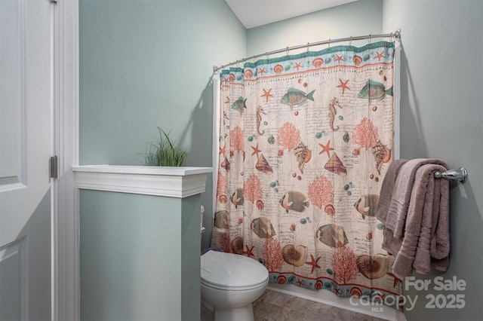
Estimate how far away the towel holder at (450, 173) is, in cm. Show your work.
Opposite edges: (434, 177), (467, 172)
Physical size ~ 11.8 cm
Apparent size = sqrt((467 - 434)**2 + (177 - 172)**2) = 33 px
Focal length ~ 230 px
Distance = focal length * physical size / apparent size = 230 * 11.8 / 33 = 82.2 cm
